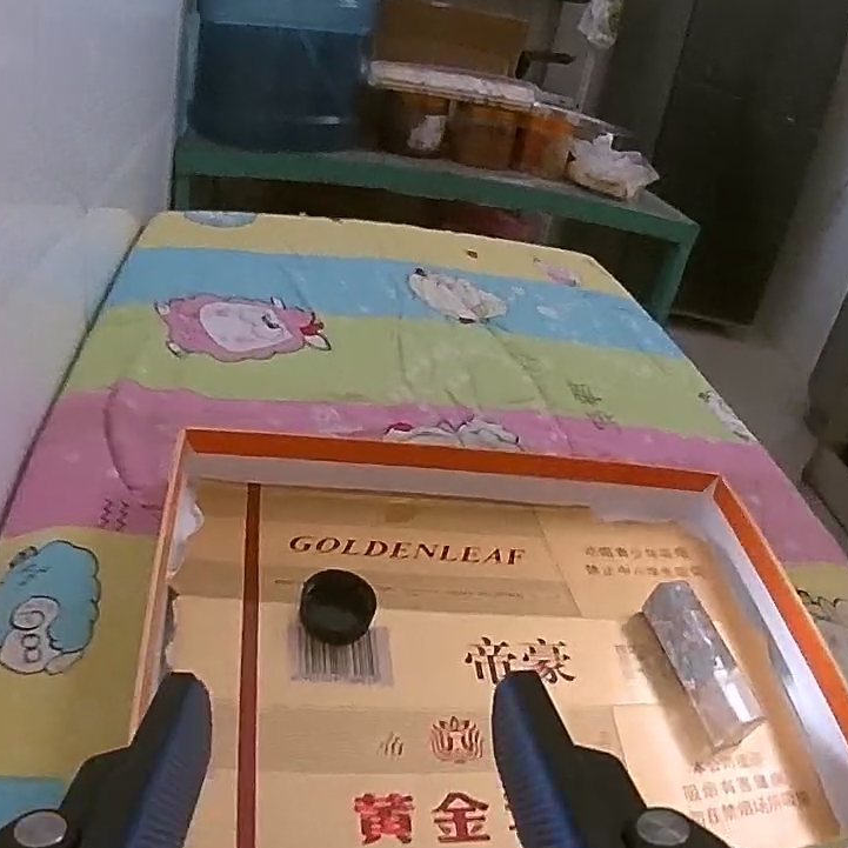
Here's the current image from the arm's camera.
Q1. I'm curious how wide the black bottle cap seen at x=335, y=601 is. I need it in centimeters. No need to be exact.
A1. 3 cm

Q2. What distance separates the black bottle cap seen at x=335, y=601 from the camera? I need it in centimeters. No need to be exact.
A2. 28 cm

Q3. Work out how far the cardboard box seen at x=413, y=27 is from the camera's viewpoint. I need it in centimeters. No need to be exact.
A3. 92 cm

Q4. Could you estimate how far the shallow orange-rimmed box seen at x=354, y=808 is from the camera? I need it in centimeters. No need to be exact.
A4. 23 cm

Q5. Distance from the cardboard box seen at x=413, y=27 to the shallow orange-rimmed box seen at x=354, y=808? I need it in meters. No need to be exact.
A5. 1.08 m

